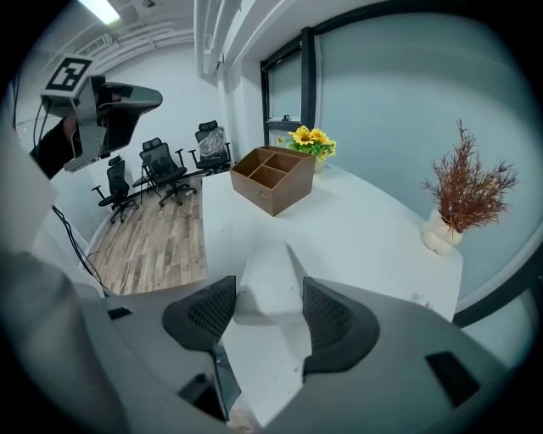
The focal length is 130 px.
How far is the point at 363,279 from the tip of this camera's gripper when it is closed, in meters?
0.184

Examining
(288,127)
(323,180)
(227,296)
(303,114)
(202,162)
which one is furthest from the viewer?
(202,162)

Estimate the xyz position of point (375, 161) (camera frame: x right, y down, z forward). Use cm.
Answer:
(64.1, -33.0, 62.7)

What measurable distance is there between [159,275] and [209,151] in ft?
6.505

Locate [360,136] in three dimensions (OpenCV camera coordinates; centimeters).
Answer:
(57.5, -51.2, 65.4)

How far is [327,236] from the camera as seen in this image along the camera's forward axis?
0.251 meters

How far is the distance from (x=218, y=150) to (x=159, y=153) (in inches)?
40.72

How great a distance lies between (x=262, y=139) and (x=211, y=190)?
1.687m

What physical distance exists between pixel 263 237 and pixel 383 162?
2.729ft

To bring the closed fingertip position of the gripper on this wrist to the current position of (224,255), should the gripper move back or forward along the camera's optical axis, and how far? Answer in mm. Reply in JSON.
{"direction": "forward", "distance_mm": 120}

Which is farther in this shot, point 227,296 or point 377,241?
point 377,241

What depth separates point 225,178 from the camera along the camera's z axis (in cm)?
49.0

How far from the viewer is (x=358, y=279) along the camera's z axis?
0.578 feet

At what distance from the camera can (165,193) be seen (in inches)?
75.01

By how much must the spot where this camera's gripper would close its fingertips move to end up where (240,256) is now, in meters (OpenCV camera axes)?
(-0.049, 0.023, 0.119)

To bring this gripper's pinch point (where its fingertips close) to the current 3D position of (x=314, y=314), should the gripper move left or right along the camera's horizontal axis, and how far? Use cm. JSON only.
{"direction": "right", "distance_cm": 3.7}

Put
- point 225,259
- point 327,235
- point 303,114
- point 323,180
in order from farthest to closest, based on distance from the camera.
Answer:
point 303,114
point 323,180
point 327,235
point 225,259

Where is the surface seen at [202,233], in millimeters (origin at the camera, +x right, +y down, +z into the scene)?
(-722, 194, 1251)

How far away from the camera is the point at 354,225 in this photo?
271 mm

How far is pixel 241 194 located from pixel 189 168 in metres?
2.675

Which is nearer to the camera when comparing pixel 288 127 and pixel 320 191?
pixel 320 191

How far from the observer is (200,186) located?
2.094 meters

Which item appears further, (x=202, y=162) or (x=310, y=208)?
(x=202, y=162)

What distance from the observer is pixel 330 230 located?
26.4 centimetres

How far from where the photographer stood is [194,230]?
1.279m

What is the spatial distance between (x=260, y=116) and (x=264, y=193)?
1.811 meters

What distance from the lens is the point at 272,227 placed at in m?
0.278
